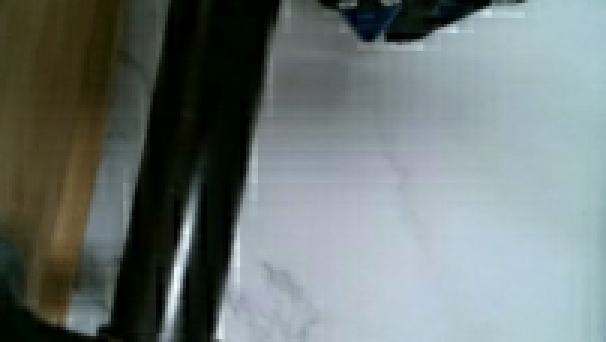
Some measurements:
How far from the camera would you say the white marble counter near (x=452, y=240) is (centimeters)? roughly 20.4 centimeters
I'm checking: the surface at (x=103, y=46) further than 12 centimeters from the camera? yep
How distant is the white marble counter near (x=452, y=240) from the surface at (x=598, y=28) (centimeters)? roughly 8.0 centimeters
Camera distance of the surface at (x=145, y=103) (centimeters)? roughly 19.8 centimeters
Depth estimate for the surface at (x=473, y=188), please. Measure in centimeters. roughly 20.5 centimeters
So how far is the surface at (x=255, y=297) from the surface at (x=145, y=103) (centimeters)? roughly 7.0 centimeters
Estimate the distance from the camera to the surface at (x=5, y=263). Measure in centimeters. roughly 11.3 centimeters
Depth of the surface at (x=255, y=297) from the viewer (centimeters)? roughly 20.1 centimeters
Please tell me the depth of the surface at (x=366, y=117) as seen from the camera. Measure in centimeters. roughly 20.5 centimeters
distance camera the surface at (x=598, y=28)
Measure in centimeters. roughly 20.9 centimeters
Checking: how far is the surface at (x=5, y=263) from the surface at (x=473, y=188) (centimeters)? roughly 14.1 centimeters
